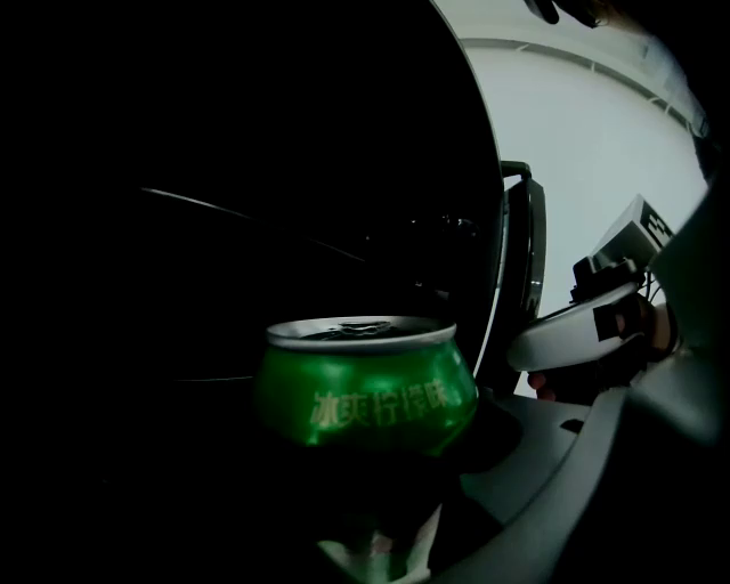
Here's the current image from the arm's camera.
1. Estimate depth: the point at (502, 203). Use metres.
0.175
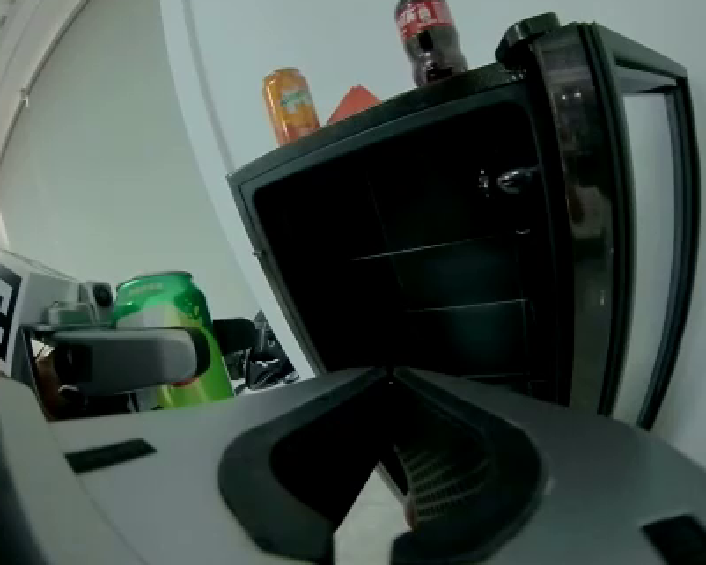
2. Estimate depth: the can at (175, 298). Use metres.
0.154
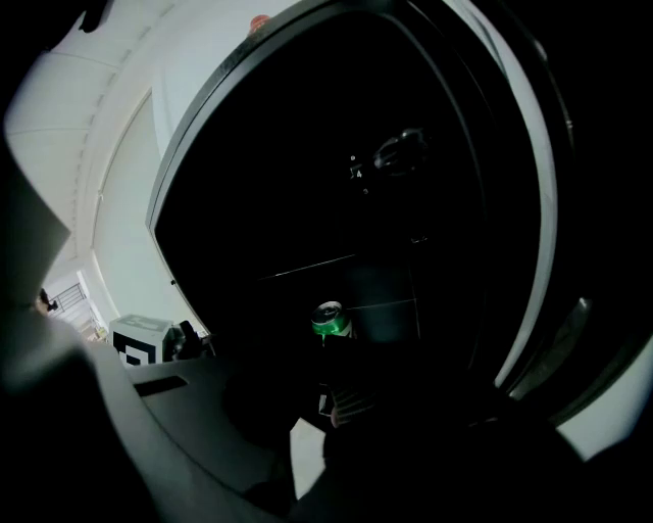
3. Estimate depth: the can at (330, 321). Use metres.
0.218
